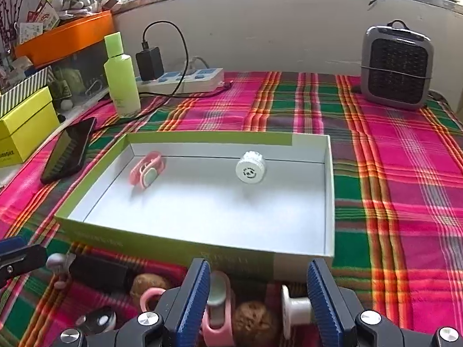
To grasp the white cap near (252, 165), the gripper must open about 2.8 centimeters.
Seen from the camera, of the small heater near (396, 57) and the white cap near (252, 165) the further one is the small heater.
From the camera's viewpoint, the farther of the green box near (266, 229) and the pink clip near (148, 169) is the pink clip.
